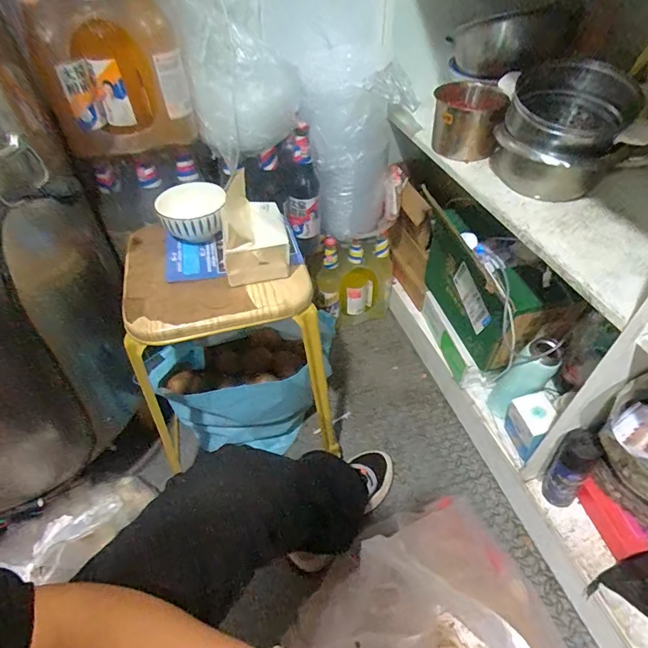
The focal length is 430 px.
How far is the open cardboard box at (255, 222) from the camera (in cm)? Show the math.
Edge pixels: (243, 168), (259, 282)
Actual size ≈ 16.9 cm
Apparent size = √((259 − 243)² + (282 − 168)²) = 115 px
Depth = focal length × actual size ÷ apparent size = 430 × 16.9 ÷ 115 = 63.2 cm
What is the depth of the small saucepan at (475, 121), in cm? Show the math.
Edge pixels: (468, 80), (468, 163)
Actual size ≈ 15.4 cm
Apparent size = 163 − 80 = 83 px
Depth = focal length × actual size ÷ apparent size = 430 × 15.4 ÷ 83 = 79.8 cm
